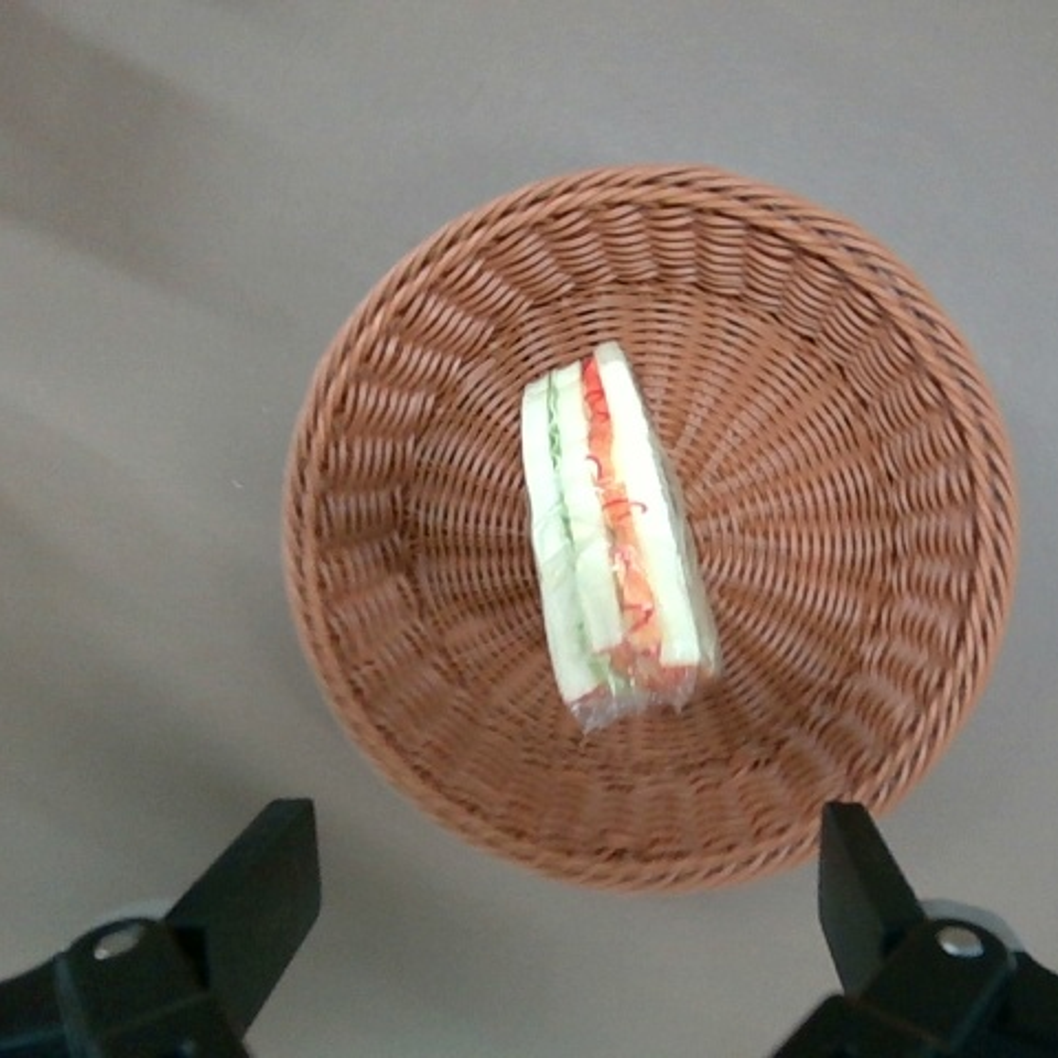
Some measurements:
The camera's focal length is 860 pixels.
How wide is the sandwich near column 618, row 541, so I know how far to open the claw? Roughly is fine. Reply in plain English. I'd estimate 6 centimetres.
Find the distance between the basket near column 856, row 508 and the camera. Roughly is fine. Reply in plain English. Looks like 37 centimetres.
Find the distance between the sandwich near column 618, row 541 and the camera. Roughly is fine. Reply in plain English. Depth: 29 centimetres.
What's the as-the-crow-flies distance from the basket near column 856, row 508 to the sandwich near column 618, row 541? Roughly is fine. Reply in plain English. Roughly 13 centimetres in a straight line.
